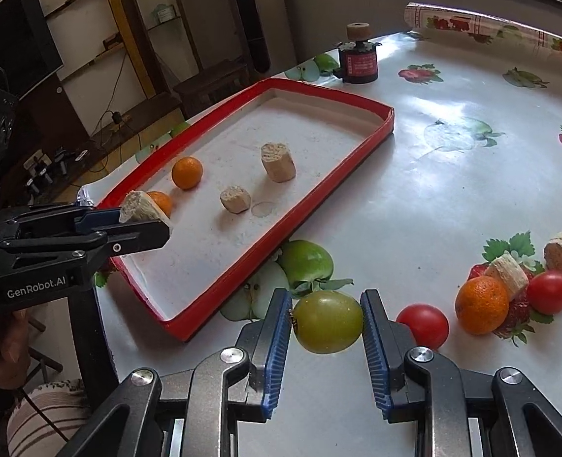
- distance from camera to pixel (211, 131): 0.377 m
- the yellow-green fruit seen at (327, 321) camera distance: 0.104 m
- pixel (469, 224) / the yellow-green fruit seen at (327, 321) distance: 0.177 m
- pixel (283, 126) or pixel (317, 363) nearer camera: pixel (317, 363)
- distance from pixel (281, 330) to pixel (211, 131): 0.337 m
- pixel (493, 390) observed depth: 0.055 m
